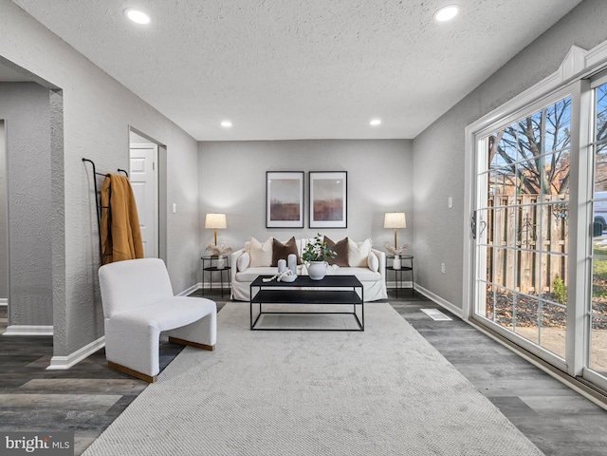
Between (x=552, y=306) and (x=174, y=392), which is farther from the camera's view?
(x=552, y=306)

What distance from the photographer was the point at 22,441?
4.91ft

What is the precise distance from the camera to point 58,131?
7.56 ft

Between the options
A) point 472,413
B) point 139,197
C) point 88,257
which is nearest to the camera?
point 472,413

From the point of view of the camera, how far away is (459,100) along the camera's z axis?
11.4ft

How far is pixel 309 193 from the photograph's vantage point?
5.11m

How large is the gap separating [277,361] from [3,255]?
3652mm

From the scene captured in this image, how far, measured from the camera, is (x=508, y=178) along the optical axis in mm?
2799

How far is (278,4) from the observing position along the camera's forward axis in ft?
6.31

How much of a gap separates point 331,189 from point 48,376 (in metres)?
4.07

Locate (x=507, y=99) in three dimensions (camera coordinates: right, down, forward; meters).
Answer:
(1.75, -1.10, 2.65)

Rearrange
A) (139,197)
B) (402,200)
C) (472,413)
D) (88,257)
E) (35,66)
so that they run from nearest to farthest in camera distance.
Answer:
(472,413) < (35,66) < (88,257) < (139,197) < (402,200)

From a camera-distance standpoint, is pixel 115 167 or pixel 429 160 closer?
pixel 115 167

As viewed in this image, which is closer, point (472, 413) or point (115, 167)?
point (472, 413)

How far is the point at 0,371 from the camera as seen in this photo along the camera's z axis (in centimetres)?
222

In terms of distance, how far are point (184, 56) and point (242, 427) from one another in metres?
2.68

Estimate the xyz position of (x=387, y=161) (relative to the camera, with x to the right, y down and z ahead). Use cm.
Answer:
(139, -109, 511)

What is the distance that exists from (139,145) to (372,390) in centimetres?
413

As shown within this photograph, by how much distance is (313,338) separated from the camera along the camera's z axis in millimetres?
2861

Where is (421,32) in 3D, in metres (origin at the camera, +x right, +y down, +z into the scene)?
(0.85, -1.40, 2.21)

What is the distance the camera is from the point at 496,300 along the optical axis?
297cm

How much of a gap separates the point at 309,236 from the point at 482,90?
3.05 metres

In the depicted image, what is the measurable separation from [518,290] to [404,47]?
7.27 ft
